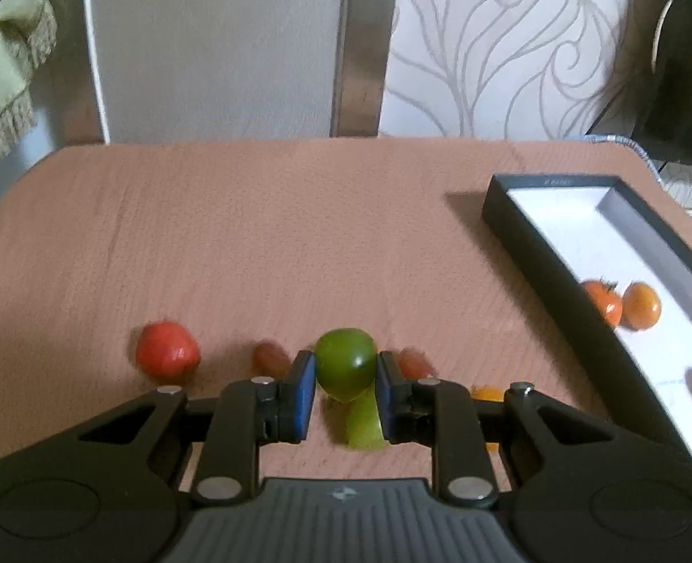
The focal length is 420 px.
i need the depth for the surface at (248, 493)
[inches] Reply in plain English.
The depth of the surface at (248, 493) is 2.5 inches.
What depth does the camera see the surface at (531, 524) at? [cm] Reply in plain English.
In this image, the depth of the surface at (531, 524) is roughly 5.1 centimetres.
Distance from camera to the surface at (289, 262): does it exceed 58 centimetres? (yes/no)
No.
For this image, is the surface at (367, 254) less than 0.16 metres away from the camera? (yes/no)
No.
